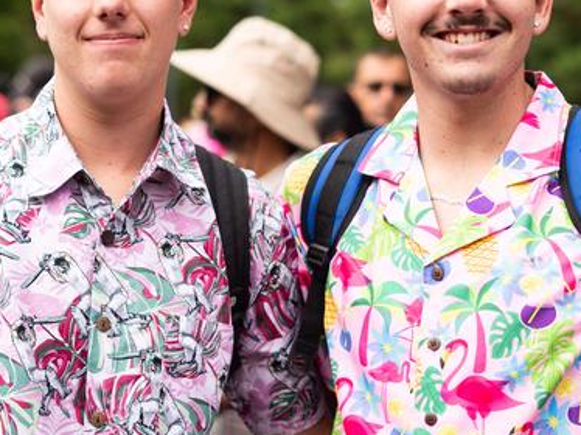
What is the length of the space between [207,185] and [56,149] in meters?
0.36

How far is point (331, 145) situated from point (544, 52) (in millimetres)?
24209

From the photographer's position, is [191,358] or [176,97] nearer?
[191,358]

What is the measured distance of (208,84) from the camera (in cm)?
430

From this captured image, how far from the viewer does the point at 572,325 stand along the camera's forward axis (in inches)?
85.9

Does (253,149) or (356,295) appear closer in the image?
(356,295)

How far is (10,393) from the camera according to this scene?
2.17 metres

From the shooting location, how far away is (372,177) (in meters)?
2.51

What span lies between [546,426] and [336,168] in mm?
752

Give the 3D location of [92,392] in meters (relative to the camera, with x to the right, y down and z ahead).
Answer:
(-0.39, 0.35, 2.20)

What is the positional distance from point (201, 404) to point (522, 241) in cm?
74

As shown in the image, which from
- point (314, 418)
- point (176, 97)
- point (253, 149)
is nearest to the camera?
point (314, 418)

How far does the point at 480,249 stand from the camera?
2267 millimetres

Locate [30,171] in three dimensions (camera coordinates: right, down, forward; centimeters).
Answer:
(-54, -10, 228)

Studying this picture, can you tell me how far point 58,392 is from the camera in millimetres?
2194

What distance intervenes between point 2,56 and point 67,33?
1474 centimetres

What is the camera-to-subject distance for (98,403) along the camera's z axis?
221 centimetres

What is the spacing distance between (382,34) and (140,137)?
0.61m

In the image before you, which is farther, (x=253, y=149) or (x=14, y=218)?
(x=253, y=149)

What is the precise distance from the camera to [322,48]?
120 ft

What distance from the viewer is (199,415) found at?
2327 mm

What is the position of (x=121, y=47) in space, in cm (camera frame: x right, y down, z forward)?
(-35, -35, 227)

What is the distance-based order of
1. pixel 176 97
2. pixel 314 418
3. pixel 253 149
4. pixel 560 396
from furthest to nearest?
1. pixel 176 97
2. pixel 253 149
3. pixel 314 418
4. pixel 560 396
